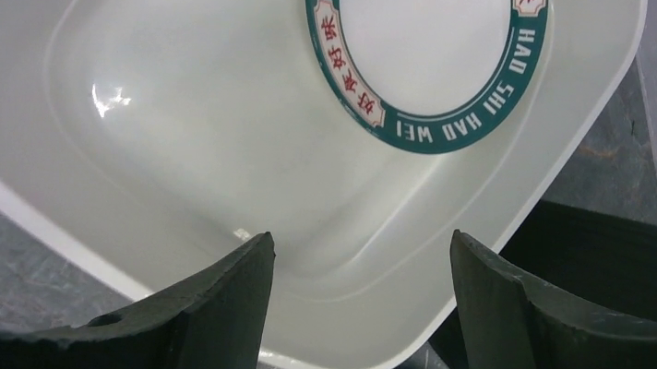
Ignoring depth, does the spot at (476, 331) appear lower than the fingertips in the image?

yes

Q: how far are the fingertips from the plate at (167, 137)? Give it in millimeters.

149

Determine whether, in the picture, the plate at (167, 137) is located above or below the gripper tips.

above

